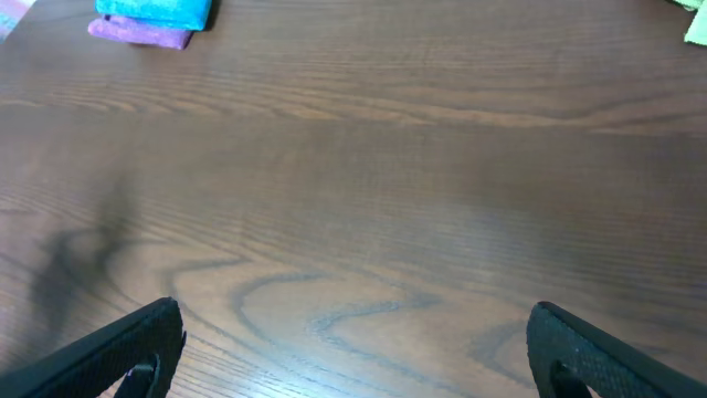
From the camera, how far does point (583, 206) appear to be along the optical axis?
12.03 inches

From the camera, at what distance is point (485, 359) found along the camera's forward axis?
0.279 metres

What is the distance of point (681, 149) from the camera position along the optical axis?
0.992 ft

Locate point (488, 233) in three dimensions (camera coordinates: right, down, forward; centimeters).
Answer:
(12.3, 3.2, 31.8)

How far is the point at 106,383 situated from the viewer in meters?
0.069

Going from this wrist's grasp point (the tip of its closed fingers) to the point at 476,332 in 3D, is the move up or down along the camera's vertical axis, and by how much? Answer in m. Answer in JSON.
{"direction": "down", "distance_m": 0.074}

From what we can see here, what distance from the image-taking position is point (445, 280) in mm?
312

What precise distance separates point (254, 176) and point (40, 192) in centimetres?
35.3

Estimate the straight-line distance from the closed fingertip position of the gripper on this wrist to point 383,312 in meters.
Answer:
0.232

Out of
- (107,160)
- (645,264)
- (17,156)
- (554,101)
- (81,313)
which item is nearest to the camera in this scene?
(645,264)

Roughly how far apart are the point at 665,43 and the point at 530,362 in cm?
41.4

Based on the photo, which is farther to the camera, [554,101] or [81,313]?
[81,313]

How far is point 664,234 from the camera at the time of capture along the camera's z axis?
280 mm

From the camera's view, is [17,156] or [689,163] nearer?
[689,163]

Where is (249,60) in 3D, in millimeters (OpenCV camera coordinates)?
(-144, -195, 508)

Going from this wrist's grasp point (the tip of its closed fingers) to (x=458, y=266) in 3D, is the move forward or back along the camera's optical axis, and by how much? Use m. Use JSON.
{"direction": "forward", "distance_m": 0.219}

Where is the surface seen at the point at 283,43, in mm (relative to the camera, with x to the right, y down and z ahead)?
(-94, -216, 503)

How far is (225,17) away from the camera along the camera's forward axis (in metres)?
0.568

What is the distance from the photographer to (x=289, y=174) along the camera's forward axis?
40.6cm

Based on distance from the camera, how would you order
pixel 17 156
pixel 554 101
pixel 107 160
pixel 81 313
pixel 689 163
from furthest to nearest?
pixel 17 156, pixel 107 160, pixel 81 313, pixel 554 101, pixel 689 163

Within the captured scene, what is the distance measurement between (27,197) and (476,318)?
628mm

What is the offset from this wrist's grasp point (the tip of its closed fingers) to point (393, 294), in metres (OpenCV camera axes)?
(0.039, 0.052, 0.225)

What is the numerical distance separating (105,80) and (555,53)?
66.0cm

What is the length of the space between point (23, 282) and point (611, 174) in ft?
2.204

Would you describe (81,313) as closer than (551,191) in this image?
No

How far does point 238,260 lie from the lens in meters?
0.378

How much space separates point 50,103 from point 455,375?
744mm
